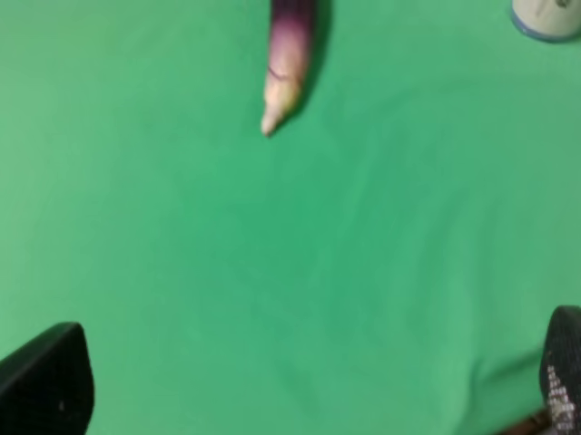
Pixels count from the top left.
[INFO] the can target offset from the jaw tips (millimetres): right by 209, up by 48, forward by 389
